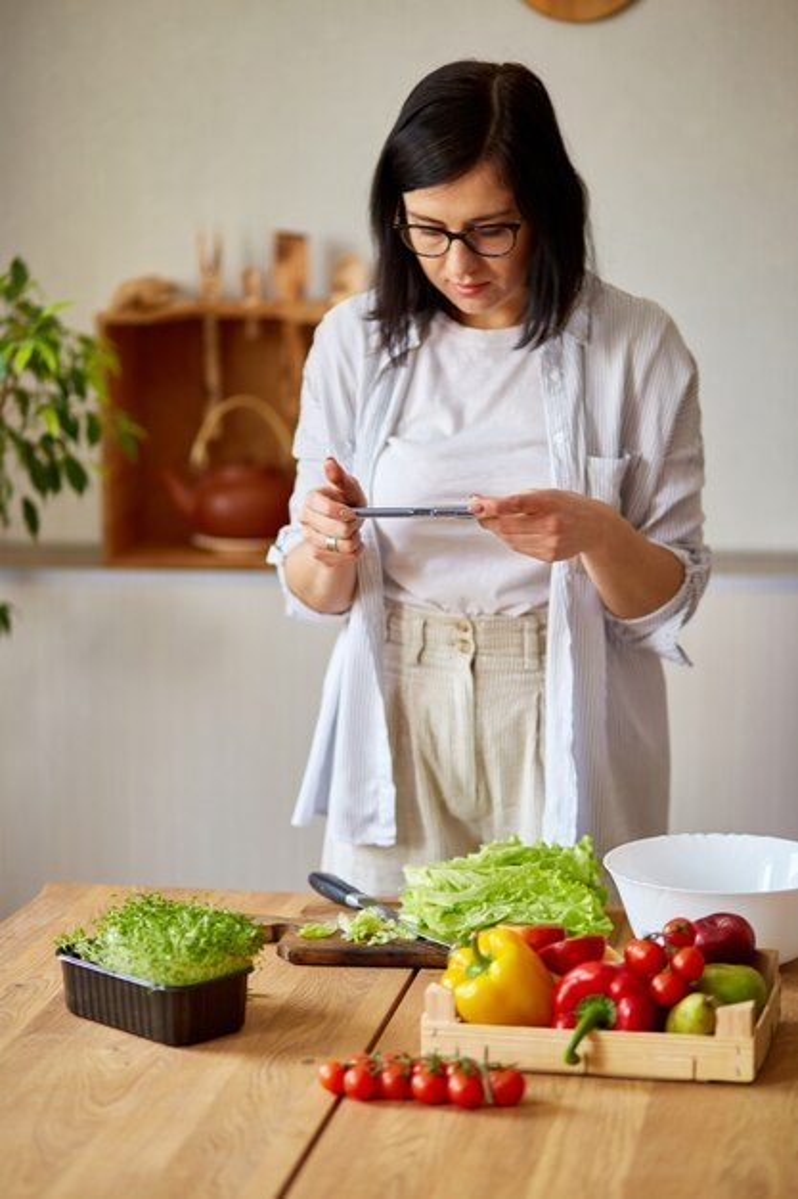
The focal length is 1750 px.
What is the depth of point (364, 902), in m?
2.256
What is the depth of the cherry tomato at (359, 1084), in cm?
168.4
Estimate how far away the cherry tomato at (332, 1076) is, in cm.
169.6
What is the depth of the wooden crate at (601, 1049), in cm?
172.6
